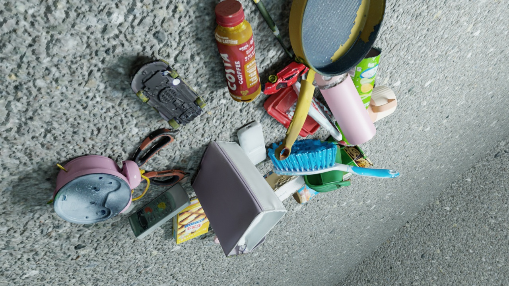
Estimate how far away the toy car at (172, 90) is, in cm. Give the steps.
Edge pixels: (140, 67), (192, 120)
Actual span across the view: about 11.7 cm
Span in pixels = sqrt((192 - 140)^2 + (120 - 67)^2) = 74 px
Focal length: about 360 px
Distance from the camera = focal length * actual span / span in pixels = 360 * 11.7 / 74 = 56.9 cm
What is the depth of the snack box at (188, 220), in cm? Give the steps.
Edge pixels: (173, 236), (207, 218)
Actual span across the view: about 9.5 cm
Span in pixels = sqrt((207 - 173)^2 + (236 - 218)^2) = 38 px
Distance from the camera = focal length * actual span / span in pixels = 360 * 9.5 / 38 = 90.0 cm
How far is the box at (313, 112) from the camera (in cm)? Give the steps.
Edge pixels: (283, 88), (338, 141)
Actual span across the view: about 16.5 cm
Span in pixels = sqrt((338 - 283)^2 + (141 - 88)^2) = 76 px
Distance from the camera = focal length * actual span / span in pixels = 360 * 16.5 / 76 = 78.2 cm
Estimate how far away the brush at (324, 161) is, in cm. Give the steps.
Edge pixels: (273, 169), (399, 172)
Actual span across the view: about 30.2 cm
Span in pixels = sqrt((399 - 273)^2 + (172 - 169)^2) = 126 px
Distance from the camera = focal length * actual span / span in pixels = 360 * 30.2 / 126 = 86.3 cm
